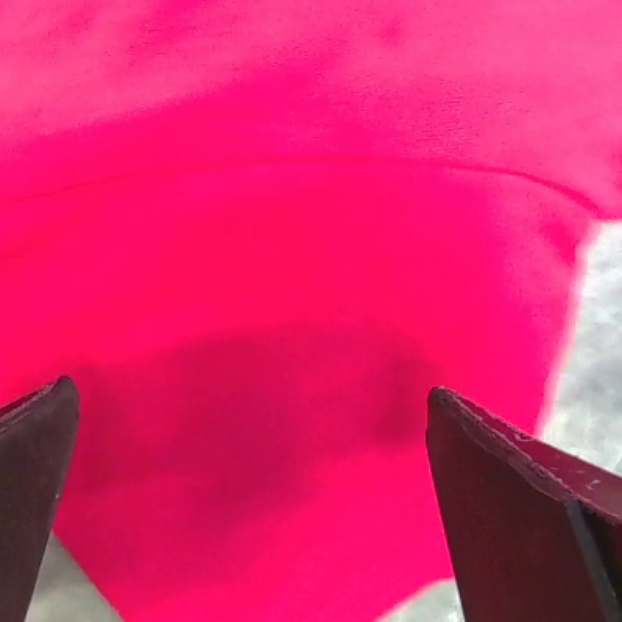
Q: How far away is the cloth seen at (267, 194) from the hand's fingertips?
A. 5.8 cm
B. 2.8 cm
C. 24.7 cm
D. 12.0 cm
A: A
